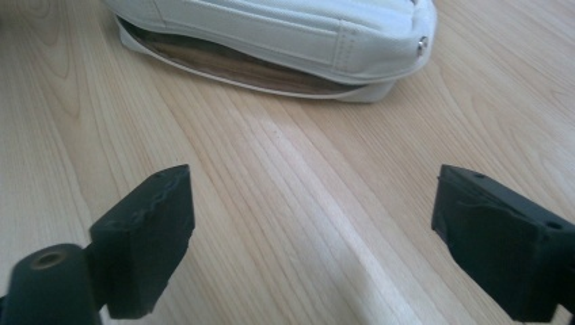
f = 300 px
In this picture, how far from the camera is the point at (465, 113)? Round it. -> I'd estimate 19 cm.
does the metal snap near (422, 45) exceed 10 cm in distance from the camera
Answer yes or no. -> Yes.
Depth check: is the point at (377, 306) in front of the pouch near (284, 30) from the camera's point of view? Answer yes or no. -> Yes.
How long would a straight line from the metal snap near (422, 45) to the point at (465, 113) be? Round it. -> That's roughly 6 cm.
Which one is closer up, the point at (459, 174) or the point at (274, 152)? -> The point at (459, 174).
How far is the pouch near (284, 30) from the point at (459, 174)? Round it. -> ~12 cm
